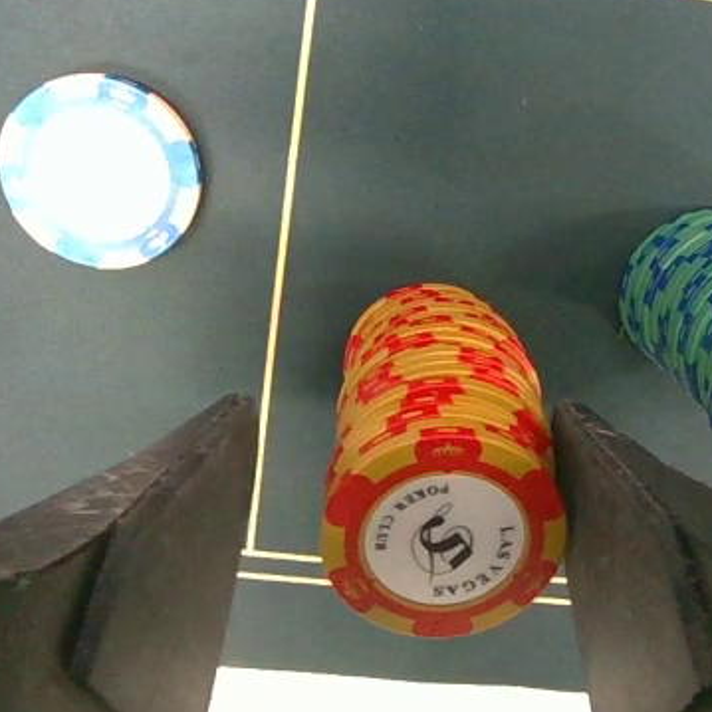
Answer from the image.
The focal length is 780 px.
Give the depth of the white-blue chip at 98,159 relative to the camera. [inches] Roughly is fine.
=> The distance from the camera to the white-blue chip at 98,159 is 6 in.
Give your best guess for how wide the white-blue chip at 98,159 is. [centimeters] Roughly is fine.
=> The white-blue chip at 98,159 has a width of 4 cm.
